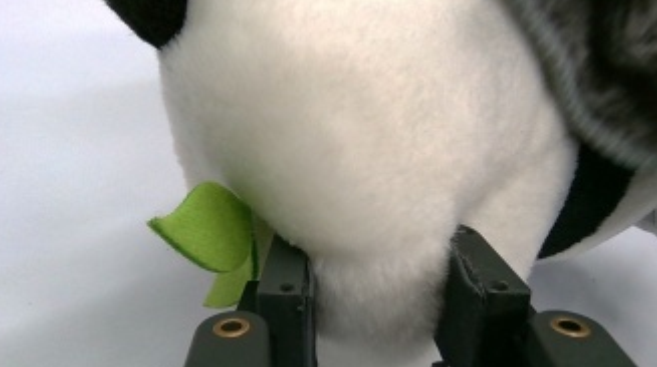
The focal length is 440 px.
(1) Any idea how wide the green felt leaf at pixel x=205, y=229 is? Measure in mm. A rough figure will do.
Solution: 19 mm
(2) So how far is the plush panda at pixel x=396, y=117 from the green felt leaf at pixel x=205, y=229? Measure in mm. A rough figure will do.
Solution: 42 mm
(3) Depth to the plush panda, please. Measure in mm. A rough figure will do.
Solution: 80 mm
